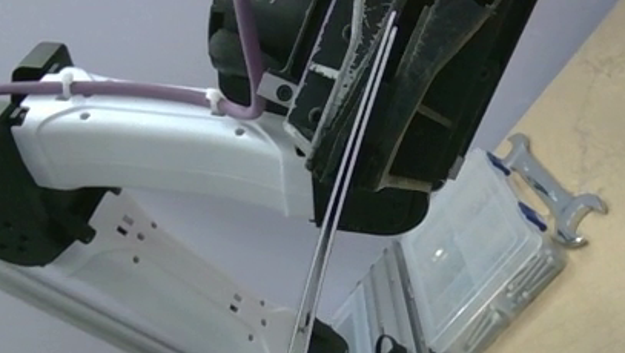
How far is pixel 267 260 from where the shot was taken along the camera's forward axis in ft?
2.895

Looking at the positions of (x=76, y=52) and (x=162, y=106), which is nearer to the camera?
(x=162, y=106)

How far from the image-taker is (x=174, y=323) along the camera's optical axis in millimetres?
509

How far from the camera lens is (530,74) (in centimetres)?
77.3

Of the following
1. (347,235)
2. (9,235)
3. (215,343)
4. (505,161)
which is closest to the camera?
(9,235)

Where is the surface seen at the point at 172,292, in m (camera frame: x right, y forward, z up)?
(-0.105, 0.499, -0.088)

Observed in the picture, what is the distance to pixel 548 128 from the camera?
686 mm

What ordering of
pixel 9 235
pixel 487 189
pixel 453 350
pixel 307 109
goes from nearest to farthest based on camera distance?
pixel 307 109 → pixel 9 235 → pixel 453 350 → pixel 487 189

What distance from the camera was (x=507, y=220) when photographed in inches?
22.27

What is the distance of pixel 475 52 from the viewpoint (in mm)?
230

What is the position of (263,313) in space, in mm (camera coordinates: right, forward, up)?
(-40, 544, -114)

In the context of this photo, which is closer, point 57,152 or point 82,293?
point 57,152

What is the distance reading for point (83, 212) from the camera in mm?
456

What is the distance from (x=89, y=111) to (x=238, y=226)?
0.479 meters

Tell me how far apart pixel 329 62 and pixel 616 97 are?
463mm

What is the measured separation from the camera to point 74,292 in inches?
36.48

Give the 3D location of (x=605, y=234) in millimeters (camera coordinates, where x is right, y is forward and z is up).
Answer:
(229, 512, -45)

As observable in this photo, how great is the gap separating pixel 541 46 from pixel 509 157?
0.143 meters

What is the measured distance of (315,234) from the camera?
862 mm

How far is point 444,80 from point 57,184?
27.6 centimetres

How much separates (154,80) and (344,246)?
31.3cm

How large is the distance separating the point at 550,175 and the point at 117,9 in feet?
1.629

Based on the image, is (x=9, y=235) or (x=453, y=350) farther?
(x=453, y=350)
